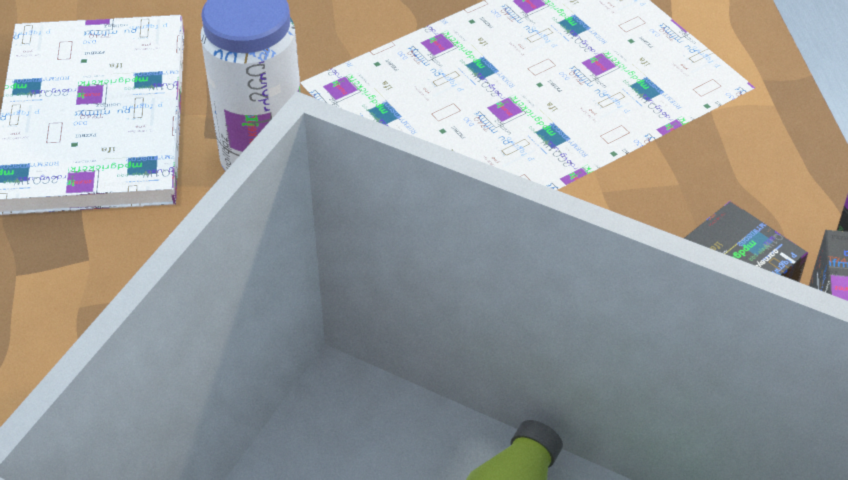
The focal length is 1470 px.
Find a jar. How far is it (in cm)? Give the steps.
Position in the image: (247, 68)
Endpoints: (209, 86), (298, 73)
Size in pixels = √((298 - 209)² + (86 - 73)²) = 90 px
Physical size ≈ 6.4 cm
Depth = focal length · physical size / size in pixels = 1470 · 6.4 / 90 = 104.5 cm
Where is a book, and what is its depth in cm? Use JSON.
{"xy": [91, 115], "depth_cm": 113.0}
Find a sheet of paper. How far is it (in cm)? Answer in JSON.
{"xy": [537, 83], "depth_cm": 117.6}
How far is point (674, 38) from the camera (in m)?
1.212
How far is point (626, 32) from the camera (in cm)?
121.7
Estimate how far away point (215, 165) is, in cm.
111.8
